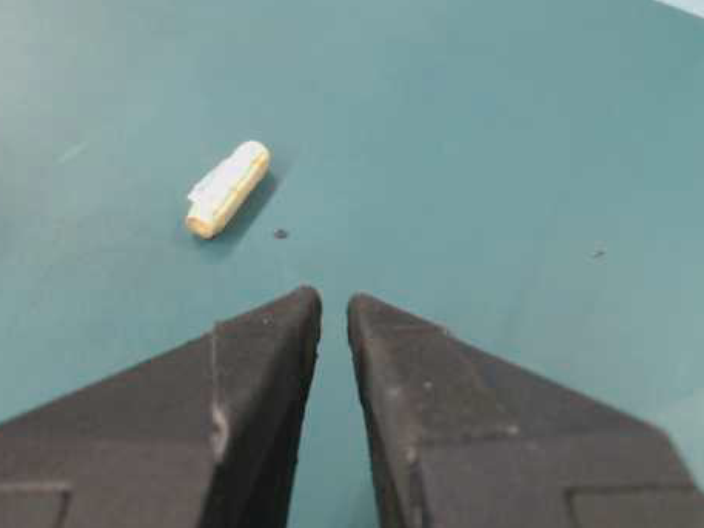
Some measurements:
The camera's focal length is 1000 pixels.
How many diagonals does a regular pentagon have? A regular pentagon has five diagonals.
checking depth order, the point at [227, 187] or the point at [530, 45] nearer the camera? The point at [227, 187].
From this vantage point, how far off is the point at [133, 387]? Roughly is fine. Around 104 mm.
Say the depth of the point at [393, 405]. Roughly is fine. Around 99 mm.
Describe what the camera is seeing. Two dark gripper fingers point toward a plain teal surface with a small pale yellow and white cylindrical object and a couple of dark specks on it.
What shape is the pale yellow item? Short cylinder, roughly
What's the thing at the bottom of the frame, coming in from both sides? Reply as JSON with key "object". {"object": "gripper fingers"}
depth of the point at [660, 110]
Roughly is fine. Around 269 mm.
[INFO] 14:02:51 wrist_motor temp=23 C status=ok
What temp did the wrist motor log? 23 C
